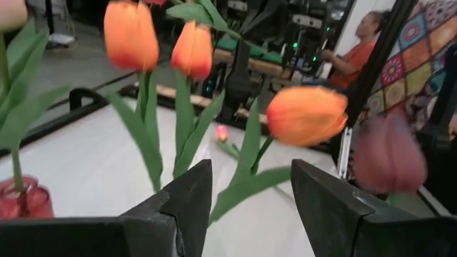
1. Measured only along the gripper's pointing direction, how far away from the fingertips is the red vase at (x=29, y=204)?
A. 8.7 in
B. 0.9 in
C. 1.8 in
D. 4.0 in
D
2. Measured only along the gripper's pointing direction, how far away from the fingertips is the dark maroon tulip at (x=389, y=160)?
0.5 in
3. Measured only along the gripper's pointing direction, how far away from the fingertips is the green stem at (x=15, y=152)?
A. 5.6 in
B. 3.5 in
B
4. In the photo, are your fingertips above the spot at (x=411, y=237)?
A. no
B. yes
B
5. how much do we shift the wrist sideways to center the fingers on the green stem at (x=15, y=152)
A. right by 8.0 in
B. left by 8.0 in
B
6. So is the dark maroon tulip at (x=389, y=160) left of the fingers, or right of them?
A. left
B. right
B
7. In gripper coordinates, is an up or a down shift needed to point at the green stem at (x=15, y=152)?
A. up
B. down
B
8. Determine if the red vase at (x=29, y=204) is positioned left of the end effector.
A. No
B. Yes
B
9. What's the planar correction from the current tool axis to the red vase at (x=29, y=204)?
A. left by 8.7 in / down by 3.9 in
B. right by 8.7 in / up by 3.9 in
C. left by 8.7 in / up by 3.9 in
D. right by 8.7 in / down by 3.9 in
A
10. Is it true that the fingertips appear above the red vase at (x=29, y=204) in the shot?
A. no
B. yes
B
